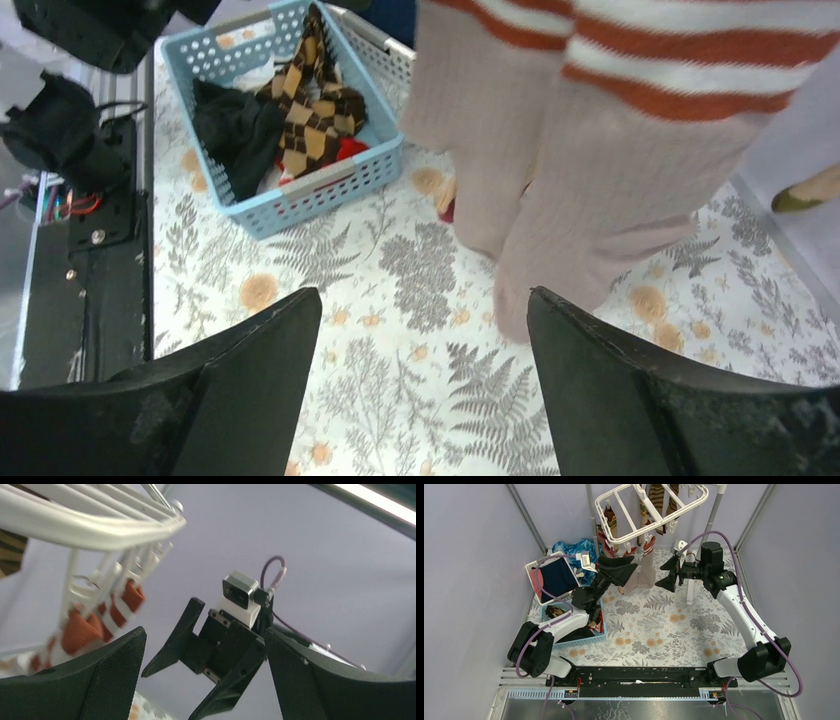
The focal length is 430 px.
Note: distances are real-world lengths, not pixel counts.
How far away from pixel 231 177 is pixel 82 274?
197 mm

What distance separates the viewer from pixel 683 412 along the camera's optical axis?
6.0cm

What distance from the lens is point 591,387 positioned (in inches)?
3.68

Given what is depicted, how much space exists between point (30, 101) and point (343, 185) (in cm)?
30.5

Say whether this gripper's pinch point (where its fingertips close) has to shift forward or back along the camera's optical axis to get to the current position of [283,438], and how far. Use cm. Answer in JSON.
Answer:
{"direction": "back", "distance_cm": 3.6}

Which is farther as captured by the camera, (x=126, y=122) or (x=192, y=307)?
(x=126, y=122)

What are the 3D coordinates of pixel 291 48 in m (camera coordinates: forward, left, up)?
(0.615, 0.191, 0.281)

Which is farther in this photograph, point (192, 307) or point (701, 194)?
point (192, 307)

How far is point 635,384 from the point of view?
7.3cm

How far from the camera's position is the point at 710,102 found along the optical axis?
0.135 m

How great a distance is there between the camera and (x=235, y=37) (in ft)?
1.944

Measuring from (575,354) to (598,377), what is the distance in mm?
13

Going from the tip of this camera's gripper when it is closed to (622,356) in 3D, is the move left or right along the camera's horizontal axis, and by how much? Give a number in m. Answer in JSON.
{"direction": "right", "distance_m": 0.040}

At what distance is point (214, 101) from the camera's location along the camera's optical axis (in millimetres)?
552

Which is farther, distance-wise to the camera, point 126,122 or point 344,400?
point 126,122

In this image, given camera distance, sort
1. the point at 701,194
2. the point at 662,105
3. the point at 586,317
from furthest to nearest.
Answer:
the point at 701,194 → the point at 662,105 → the point at 586,317

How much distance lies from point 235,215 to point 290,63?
25.6 cm

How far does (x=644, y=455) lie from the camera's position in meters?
0.071

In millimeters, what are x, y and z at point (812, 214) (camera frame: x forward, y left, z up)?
(499, -457, 33)

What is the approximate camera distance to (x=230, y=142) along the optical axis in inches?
19.77

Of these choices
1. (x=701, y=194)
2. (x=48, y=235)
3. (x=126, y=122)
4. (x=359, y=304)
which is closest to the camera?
(x=701, y=194)

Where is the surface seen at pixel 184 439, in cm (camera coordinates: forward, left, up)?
(6.8, 3.8, -3.1)

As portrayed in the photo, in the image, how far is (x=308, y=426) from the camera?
16.28 inches

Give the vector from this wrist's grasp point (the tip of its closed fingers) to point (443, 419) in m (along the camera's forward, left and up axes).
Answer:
(0.266, -0.019, -0.154)

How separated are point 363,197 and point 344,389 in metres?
0.227

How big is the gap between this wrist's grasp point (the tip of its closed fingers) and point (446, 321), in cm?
31.7

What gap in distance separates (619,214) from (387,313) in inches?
12.33
